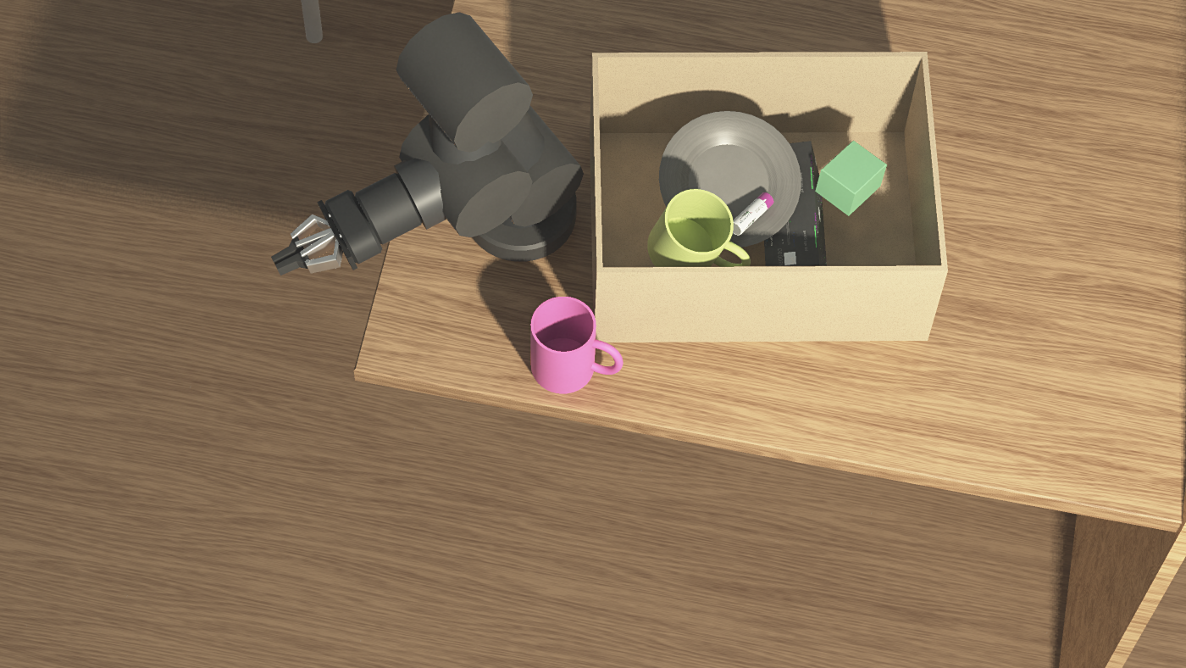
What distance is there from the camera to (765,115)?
316.5 cm

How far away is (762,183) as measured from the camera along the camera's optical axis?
3.05 meters

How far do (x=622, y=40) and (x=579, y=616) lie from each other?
0.98 m

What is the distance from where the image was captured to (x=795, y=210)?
303.1cm

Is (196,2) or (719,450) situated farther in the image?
(196,2)

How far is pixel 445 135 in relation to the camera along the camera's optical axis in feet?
9.21

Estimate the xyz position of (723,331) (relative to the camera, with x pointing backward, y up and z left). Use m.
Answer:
(-3.039, 0.003, -0.154)

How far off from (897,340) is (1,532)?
1527 mm

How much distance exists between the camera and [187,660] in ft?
12.43

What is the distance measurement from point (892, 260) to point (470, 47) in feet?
2.12

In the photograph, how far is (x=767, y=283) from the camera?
9.637 ft

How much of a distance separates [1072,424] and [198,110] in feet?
5.87

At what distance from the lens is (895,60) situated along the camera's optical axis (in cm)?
306.3

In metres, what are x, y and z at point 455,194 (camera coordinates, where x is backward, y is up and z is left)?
(-2.823, 0.154, 0.152)

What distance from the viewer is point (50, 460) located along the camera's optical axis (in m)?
3.94

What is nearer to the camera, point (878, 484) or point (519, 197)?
point (519, 197)

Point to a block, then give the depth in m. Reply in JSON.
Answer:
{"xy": [850, 177], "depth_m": 3.012}

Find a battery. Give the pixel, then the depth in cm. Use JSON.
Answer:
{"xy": [752, 213], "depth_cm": 300.3}

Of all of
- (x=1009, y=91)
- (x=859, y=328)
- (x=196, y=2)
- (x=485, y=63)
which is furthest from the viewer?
(x=196, y=2)
